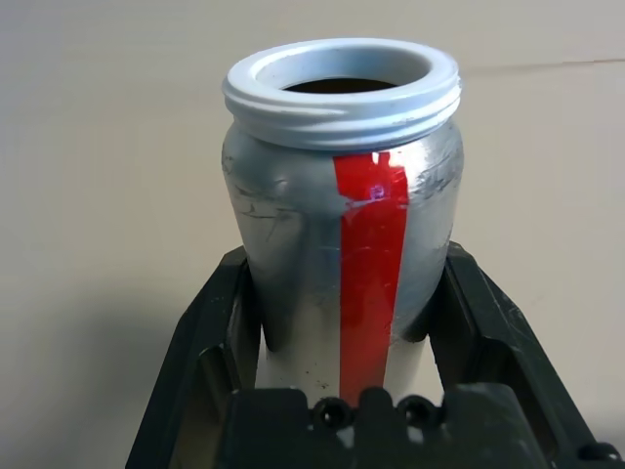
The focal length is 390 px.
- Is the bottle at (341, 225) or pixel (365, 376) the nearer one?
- the bottle at (341, 225)
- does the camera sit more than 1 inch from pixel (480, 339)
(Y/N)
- Y
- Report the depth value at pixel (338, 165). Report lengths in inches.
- 2.6 inches
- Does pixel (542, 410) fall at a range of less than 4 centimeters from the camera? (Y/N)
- N
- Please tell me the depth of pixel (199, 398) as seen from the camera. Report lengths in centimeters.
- 7.3 centimeters
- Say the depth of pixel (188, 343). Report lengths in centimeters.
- 7.8 centimeters
